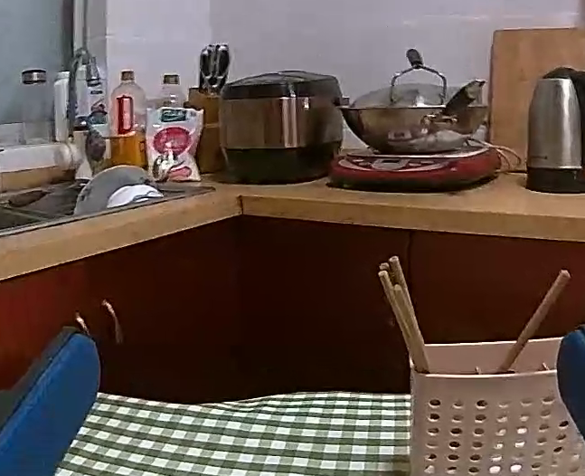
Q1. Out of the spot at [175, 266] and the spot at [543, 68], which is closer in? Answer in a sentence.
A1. The spot at [175, 266] is the nearer one.

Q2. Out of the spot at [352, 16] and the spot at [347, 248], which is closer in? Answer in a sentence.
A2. The spot at [347, 248] is the nearer one.

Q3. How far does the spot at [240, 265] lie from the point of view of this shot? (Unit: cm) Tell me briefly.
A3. Depth: 113.3 centimetres.

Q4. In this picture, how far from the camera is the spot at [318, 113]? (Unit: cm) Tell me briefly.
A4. About 120.7 centimetres from the camera.

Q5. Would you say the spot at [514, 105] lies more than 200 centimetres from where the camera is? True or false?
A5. False

